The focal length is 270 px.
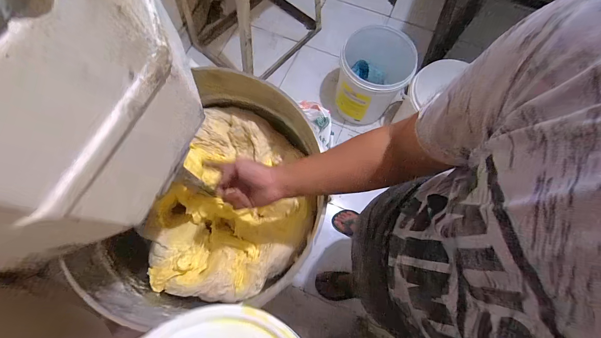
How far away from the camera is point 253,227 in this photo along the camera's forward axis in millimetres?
618

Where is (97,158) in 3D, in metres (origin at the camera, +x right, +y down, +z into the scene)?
(-0.183, -0.010, 0.241)

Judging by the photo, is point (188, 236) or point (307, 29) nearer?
point (188, 236)

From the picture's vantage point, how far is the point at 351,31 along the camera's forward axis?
161.9cm

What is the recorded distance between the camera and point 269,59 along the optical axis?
1601 millimetres

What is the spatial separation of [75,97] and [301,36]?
1.58 meters

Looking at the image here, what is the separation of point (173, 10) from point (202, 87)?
1181mm

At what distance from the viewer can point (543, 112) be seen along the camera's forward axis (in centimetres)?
16.6

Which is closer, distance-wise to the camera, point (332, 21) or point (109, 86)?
point (109, 86)

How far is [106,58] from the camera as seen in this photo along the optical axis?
8.57 inches

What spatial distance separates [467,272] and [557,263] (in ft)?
0.25

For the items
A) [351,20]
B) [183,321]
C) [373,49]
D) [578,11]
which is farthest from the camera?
[351,20]

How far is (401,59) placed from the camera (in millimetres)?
1269

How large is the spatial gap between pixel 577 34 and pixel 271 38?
1.62m

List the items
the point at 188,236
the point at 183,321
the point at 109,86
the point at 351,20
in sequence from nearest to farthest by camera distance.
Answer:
the point at 109,86, the point at 183,321, the point at 188,236, the point at 351,20

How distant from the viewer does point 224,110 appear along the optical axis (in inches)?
26.08

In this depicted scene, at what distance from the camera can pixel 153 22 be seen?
27.0cm

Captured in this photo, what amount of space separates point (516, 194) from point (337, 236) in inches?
42.80

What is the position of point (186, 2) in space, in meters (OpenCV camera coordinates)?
(-0.606, -0.883, 1.413)

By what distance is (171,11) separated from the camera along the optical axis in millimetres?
1435

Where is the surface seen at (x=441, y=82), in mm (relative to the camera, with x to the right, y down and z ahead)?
(557, -342, 1052)

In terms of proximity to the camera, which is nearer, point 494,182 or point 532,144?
point 532,144

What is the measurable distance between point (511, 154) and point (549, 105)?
0.04 m
